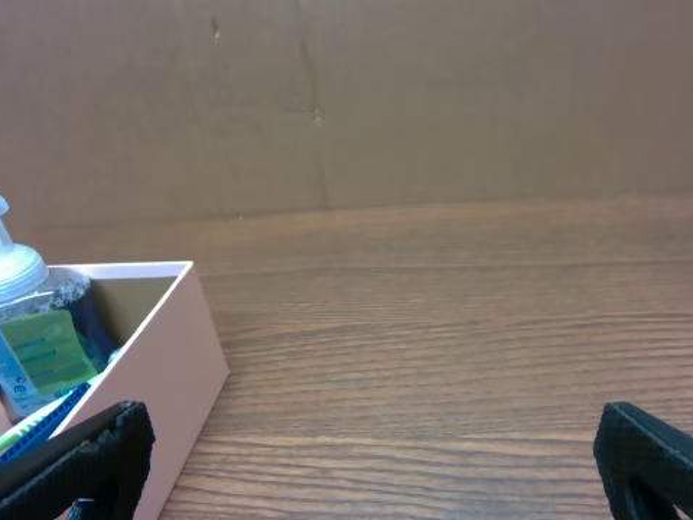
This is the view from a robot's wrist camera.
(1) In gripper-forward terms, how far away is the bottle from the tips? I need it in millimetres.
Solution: ~180 mm.
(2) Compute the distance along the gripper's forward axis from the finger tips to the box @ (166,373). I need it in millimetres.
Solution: ~156 mm.
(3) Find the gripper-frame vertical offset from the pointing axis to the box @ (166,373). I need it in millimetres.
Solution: 110 mm down.
